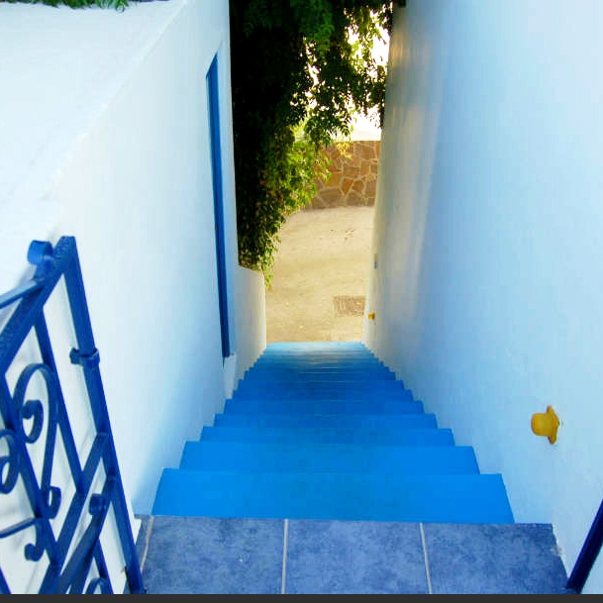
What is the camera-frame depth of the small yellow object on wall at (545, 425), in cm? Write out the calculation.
Edge pixels: (550, 405), (550, 443)
Actual size across the line of sight: about 12.3 cm
Size in pixels = 443 - 405 = 38 px
Focal length: about 600 px
Distance = focal length * actual size / size in pixels = 600 * 12.3 / 38 = 194.2 cm
